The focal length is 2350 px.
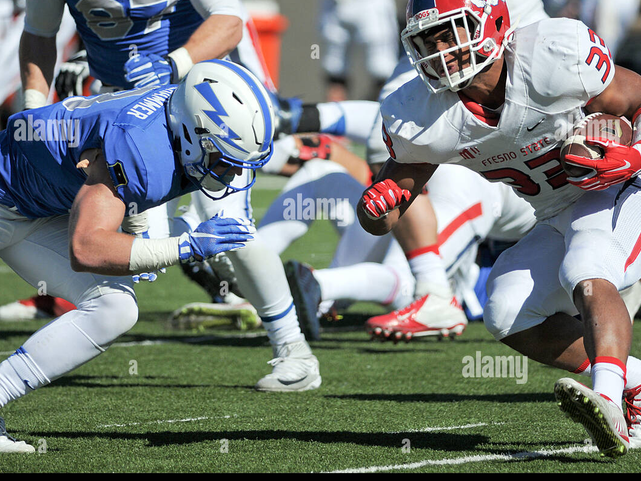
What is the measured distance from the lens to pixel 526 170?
7310 mm

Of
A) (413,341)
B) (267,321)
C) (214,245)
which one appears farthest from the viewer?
(413,341)

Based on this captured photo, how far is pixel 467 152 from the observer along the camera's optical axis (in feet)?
23.8

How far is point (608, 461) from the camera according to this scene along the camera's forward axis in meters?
6.74

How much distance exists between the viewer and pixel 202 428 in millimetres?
7894

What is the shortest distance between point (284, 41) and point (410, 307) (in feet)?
91.9

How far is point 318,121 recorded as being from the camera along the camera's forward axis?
1168cm

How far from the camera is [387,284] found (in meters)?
11.6

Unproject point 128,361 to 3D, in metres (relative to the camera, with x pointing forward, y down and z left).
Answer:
(10.60, 0.54, 0.86)

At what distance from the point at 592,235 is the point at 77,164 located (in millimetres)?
1571

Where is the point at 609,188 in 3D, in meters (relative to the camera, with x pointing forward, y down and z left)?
(7.24, -0.16, -0.89)

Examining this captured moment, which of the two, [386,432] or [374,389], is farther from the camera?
[374,389]

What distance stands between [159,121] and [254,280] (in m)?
1.67

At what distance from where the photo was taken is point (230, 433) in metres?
7.71

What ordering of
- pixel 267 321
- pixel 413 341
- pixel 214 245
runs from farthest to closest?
pixel 413 341
pixel 267 321
pixel 214 245

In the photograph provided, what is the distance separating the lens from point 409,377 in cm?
968

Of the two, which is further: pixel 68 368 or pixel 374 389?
pixel 374 389

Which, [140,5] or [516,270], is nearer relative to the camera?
[516,270]

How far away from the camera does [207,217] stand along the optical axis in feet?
35.6

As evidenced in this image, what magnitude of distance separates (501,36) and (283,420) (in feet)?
5.54

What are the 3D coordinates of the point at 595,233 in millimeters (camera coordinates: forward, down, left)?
(6998, -20, -817)

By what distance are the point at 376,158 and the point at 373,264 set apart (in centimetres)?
58

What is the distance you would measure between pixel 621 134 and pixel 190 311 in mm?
5411
